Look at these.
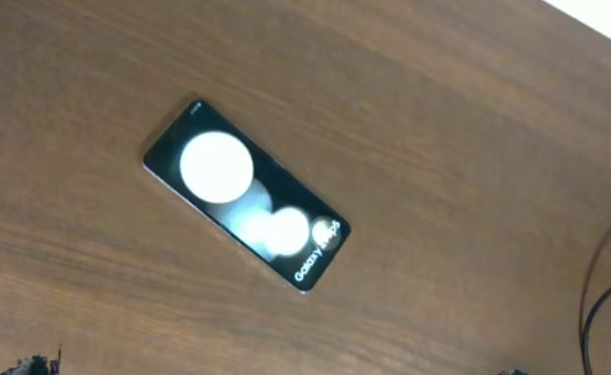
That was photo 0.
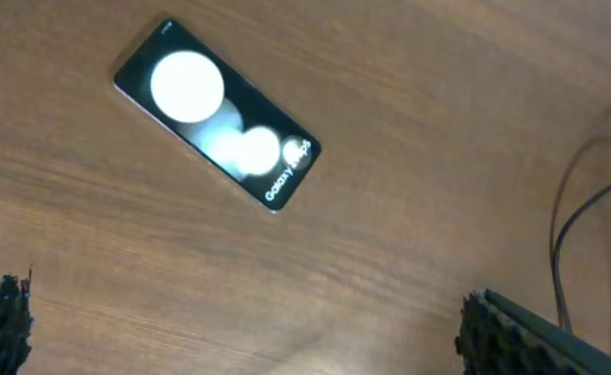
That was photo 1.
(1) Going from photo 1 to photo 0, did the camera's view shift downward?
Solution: no
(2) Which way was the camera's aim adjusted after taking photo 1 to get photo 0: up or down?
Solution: up
